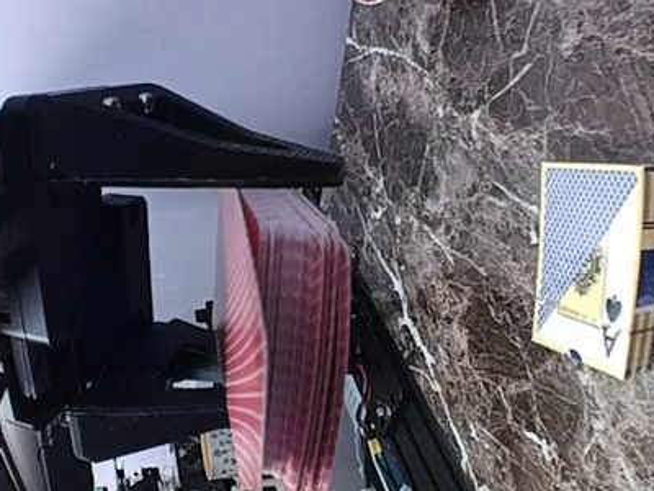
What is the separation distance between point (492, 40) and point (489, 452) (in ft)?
0.843

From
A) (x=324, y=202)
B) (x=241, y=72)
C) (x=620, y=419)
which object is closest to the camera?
(x=620, y=419)

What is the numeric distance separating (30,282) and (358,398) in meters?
0.431

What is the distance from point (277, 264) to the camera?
10.6 cm

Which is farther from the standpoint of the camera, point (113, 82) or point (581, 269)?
point (113, 82)

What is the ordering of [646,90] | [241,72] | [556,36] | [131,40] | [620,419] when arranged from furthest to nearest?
[241,72], [131,40], [556,36], [620,419], [646,90]

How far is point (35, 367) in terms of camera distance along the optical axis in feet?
0.502

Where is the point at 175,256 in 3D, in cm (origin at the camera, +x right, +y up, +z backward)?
(-18.4, -1.3, -66.4)

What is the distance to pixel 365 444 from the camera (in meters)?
0.516

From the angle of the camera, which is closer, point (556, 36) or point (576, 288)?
point (576, 288)

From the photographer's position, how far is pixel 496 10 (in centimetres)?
30.8

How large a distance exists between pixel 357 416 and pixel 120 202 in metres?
0.378

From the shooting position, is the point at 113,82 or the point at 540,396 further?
the point at 113,82

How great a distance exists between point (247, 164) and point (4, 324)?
0.085 metres

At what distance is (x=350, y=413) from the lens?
550 mm

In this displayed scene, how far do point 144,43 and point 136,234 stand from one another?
0.395m

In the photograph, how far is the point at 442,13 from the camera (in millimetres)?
362

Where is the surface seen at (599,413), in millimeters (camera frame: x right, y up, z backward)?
(138, -83, -252)

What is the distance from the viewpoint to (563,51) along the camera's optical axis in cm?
26.1

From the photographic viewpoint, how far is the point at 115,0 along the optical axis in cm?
47.5

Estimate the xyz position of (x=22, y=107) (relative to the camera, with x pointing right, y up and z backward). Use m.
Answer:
(-0.075, 0.035, -0.122)

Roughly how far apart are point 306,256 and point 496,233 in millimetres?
253

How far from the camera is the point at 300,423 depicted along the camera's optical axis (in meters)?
0.108
